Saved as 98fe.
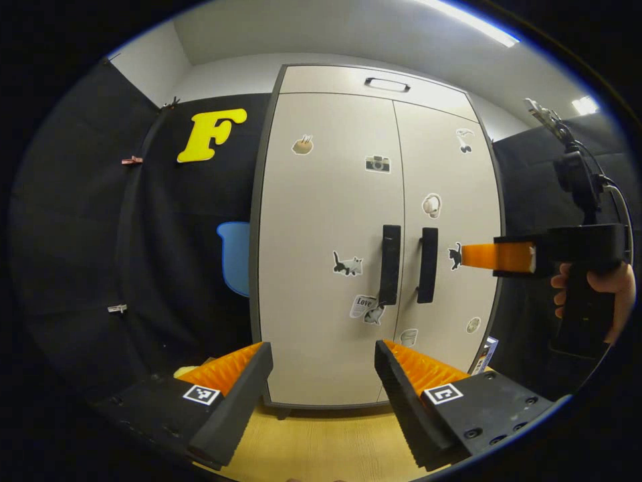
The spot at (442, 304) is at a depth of 15 inches.
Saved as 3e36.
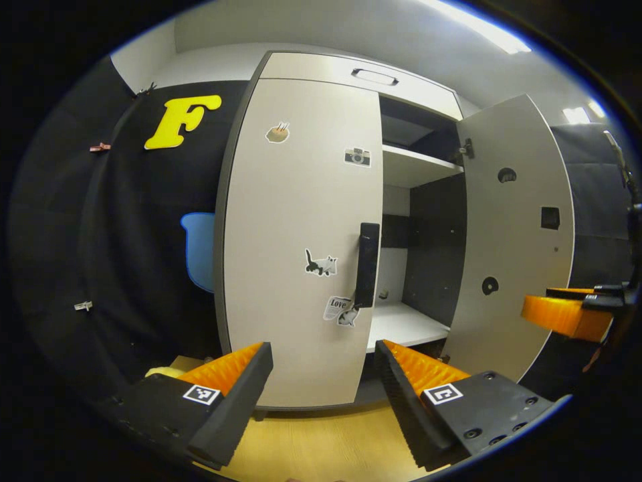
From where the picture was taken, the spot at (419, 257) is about 25 inches away.
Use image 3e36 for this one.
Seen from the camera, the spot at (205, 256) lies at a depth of 26 inches.
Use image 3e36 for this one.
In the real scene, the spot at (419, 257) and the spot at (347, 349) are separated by 16 inches, point to point.
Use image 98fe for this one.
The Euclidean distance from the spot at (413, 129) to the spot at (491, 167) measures 9 inches.
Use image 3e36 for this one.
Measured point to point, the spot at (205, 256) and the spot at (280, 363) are 20 inches apart.
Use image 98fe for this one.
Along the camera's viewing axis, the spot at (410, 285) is 15 inches out.
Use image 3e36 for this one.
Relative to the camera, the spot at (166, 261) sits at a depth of 25 inches.
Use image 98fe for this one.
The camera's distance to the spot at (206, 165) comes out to 29 inches.
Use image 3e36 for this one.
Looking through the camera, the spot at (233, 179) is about 12 inches away.
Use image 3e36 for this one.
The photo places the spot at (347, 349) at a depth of 14 inches.
